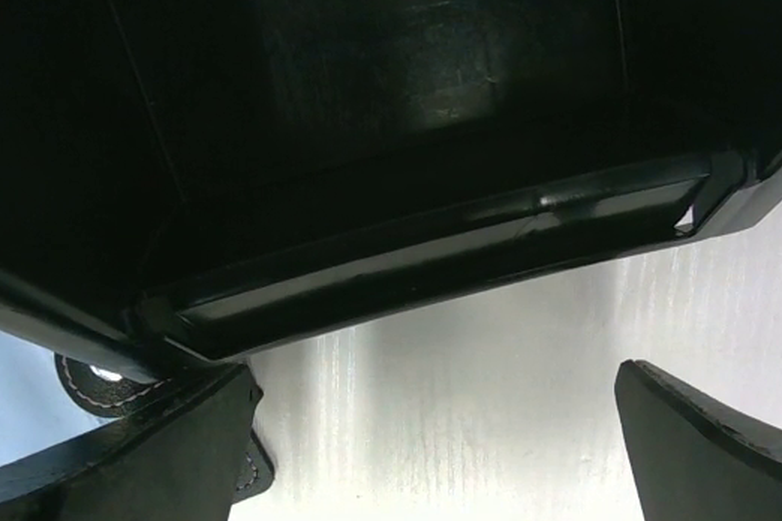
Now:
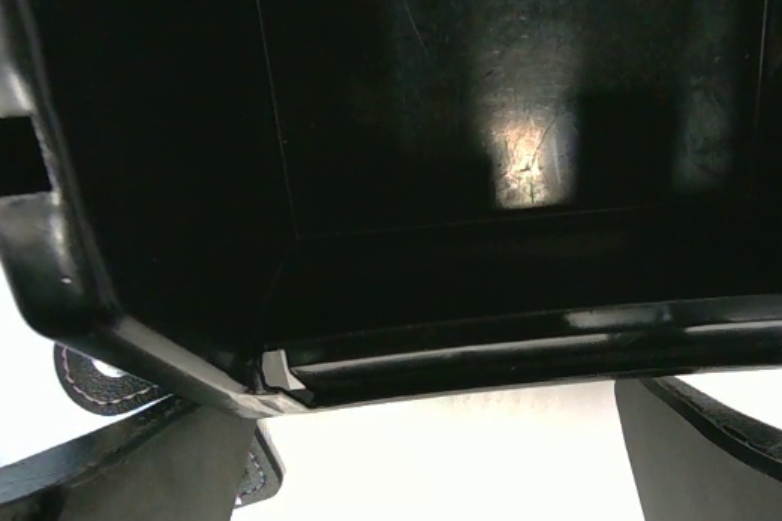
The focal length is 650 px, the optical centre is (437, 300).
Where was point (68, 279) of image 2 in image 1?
moved
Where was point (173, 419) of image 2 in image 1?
on the gripper
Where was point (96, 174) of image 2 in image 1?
on the gripper
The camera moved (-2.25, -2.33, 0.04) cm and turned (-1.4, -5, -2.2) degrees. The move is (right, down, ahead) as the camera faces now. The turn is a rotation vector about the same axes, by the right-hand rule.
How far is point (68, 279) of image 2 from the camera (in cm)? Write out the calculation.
In image 1: it moved, so can't triangulate
Depth ≈ 5.6 cm
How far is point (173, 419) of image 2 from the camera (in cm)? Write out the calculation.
In image 1: it moves with the camera, so can't triangulate
Depth ≈ 10.6 cm
